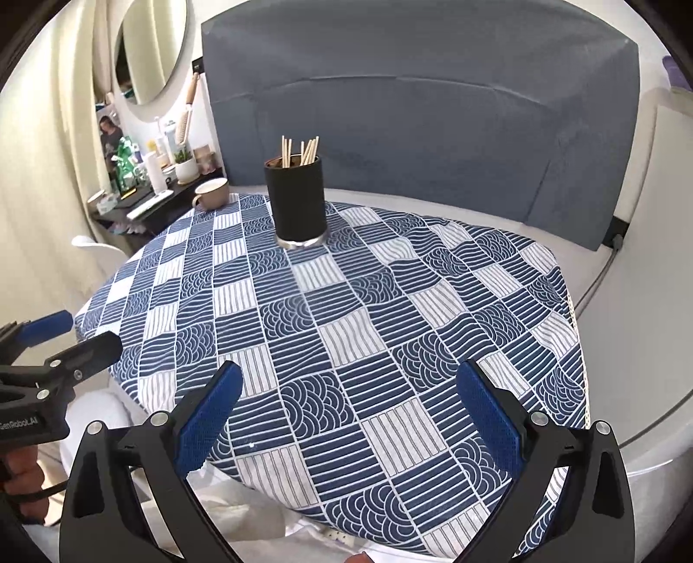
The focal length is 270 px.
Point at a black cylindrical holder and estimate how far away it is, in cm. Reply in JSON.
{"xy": [297, 192], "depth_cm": 43.9}
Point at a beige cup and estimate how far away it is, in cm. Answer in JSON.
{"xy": [212, 196], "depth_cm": 64.4}
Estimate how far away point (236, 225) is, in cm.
59.8
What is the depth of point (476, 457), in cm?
22.2
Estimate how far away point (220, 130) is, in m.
0.682
